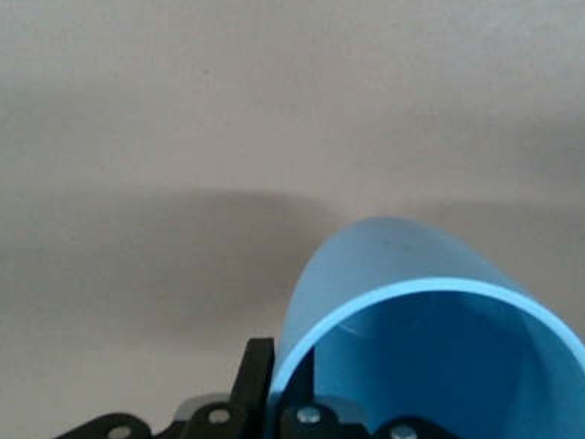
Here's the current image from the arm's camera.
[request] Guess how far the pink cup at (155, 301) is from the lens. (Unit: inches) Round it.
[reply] no pink cup visible
[request] Can you measure the spot at pixel (537, 321) to the blue cup at (457, 386) (inches)? Round it.
[reply] 2 inches
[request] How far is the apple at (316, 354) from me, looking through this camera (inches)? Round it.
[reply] apple not found
